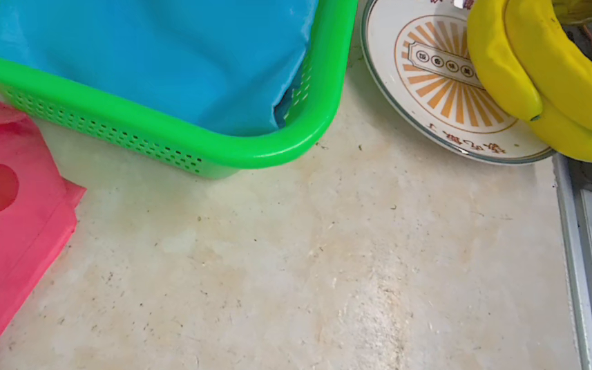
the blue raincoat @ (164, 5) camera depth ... 0.301 meters
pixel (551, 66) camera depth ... 0.388 meters
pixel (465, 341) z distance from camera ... 0.351 meters
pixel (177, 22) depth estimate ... 0.301 meters
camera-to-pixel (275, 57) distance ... 0.298 meters
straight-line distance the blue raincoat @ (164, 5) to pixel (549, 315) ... 0.339 meters
